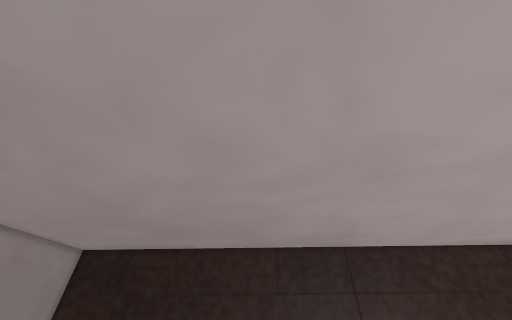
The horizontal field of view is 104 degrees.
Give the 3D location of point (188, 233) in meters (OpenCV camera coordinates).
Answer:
(-0.349, 0.380, 1.043)

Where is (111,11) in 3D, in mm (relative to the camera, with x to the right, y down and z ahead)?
(-183, -188, 256)

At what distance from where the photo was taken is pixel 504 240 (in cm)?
120.4

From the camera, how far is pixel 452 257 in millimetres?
1252

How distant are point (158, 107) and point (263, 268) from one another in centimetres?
117.3

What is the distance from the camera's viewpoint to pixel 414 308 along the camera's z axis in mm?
1109

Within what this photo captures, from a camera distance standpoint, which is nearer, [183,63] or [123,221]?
[183,63]

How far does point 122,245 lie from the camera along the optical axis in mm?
1239

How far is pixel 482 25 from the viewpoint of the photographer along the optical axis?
0.272 metres

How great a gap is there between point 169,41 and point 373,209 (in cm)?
85.7

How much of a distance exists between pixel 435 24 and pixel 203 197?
676mm

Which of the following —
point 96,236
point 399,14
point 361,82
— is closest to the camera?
point 399,14

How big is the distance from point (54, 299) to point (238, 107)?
1603 millimetres

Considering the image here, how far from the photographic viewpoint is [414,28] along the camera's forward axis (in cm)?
27.4

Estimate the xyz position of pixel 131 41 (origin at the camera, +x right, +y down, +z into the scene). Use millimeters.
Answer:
(-176, -167, 285)

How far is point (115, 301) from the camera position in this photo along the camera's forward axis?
3.804 ft

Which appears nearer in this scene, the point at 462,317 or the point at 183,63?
the point at 183,63

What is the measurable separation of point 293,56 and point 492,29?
269 mm

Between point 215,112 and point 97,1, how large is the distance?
0.211 meters

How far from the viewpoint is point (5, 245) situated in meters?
0.924

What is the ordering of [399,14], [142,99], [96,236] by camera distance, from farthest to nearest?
[96,236]
[142,99]
[399,14]

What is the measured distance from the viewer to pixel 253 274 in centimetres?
122.3

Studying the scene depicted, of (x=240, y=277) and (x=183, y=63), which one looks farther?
(x=240, y=277)
